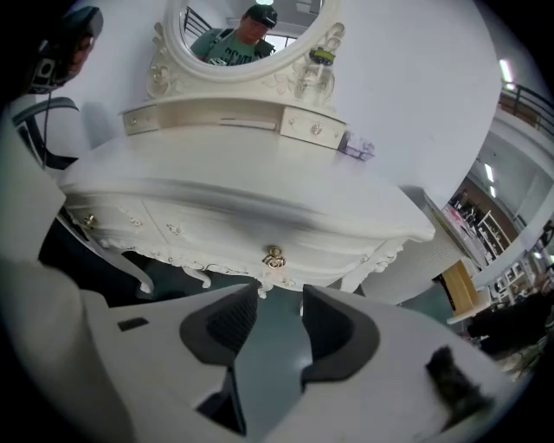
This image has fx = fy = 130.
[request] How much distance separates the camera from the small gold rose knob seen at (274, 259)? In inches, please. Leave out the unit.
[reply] 6.6
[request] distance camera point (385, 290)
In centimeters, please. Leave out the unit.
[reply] 63.7
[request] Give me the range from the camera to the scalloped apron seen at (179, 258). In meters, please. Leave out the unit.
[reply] 0.227
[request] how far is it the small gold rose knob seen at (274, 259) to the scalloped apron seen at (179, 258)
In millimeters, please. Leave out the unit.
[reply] 209
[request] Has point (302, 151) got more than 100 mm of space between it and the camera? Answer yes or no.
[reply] yes
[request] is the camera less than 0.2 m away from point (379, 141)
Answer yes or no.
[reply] no
